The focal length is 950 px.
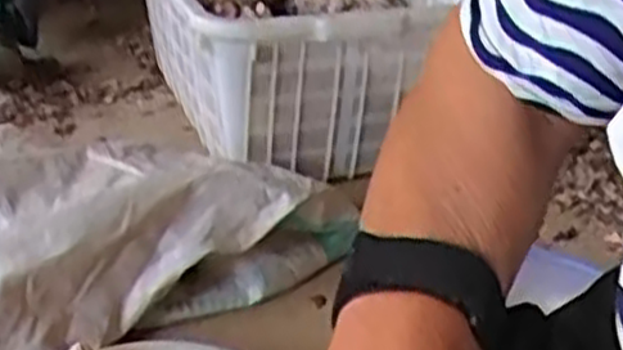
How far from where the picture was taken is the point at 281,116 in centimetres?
131.7

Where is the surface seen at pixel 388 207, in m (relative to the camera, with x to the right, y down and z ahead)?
(0.029, 0.012, 0.360)

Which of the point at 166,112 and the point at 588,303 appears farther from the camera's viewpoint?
the point at 166,112

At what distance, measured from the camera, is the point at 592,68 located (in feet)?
1.103

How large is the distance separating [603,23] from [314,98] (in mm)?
1008

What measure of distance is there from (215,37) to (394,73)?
0.939 feet

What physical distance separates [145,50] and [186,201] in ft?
2.617

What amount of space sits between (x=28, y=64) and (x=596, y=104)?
1.419 m

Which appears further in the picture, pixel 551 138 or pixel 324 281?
pixel 324 281

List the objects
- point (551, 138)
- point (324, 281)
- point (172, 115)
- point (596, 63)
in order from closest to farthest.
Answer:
point (596, 63), point (551, 138), point (324, 281), point (172, 115)

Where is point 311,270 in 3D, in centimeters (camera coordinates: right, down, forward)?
(0.0, 12.0, 119.0)

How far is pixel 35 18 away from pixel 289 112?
2.055ft

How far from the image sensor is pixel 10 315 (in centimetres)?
95.3

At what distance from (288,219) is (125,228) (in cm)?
19.7

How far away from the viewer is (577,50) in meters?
0.330

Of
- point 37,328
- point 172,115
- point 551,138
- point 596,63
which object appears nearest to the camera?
point 596,63

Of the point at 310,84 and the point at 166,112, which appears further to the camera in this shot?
the point at 166,112

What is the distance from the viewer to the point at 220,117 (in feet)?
4.299

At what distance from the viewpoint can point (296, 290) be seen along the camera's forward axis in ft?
3.848

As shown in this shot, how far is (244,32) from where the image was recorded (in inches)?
48.62

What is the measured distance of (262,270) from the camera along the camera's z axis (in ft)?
3.734

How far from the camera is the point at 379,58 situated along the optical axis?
134.4 centimetres

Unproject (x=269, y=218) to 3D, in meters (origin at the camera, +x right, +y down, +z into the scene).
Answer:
(-0.049, 0.049, 1.086)
